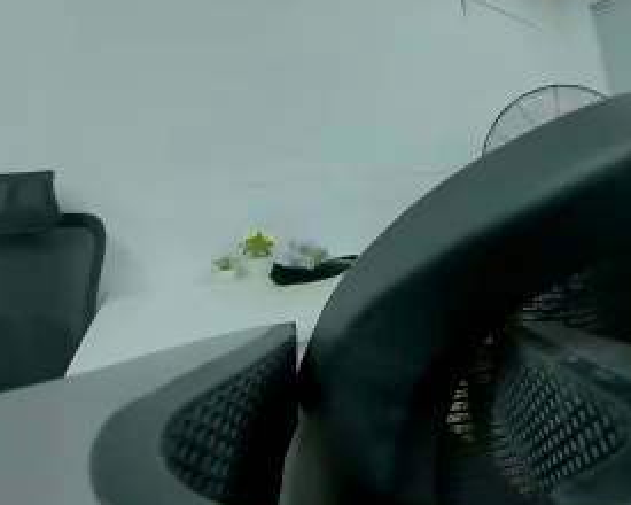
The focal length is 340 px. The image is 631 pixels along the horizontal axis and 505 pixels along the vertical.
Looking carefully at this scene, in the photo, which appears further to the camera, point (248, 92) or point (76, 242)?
point (248, 92)

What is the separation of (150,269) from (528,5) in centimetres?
324.5

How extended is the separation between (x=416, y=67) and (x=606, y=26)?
7.323ft

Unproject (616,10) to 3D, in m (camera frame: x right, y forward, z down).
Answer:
(2.577, 1.797, -1.990)

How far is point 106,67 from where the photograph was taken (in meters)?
1.092

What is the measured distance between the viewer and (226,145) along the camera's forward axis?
1.294 m

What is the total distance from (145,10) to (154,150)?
0.549m

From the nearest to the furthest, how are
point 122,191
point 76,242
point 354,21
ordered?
point 76,242 → point 122,191 → point 354,21

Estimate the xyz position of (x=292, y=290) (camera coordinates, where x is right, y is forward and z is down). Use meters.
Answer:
(-0.071, 1.118, 0.117)

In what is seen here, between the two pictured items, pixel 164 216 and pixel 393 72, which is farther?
pixel 393 72

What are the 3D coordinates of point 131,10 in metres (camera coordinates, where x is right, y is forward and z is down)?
(-0.749, 1.083, -0.850)

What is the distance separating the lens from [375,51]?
1508 millimetres

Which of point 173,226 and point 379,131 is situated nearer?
point 173,226

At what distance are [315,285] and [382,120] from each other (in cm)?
89.2

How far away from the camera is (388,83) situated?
5.108 feet

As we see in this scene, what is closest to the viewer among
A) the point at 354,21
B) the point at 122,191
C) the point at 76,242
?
the point at 76,242

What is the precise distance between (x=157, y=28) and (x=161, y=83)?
22.5cm

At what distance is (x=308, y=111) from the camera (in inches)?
55.29

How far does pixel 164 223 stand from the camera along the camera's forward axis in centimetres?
124.6

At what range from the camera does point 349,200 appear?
1518 mm

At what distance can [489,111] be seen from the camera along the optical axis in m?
1.868

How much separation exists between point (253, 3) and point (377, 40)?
0.648 metres

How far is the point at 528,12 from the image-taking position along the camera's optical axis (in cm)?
205.3
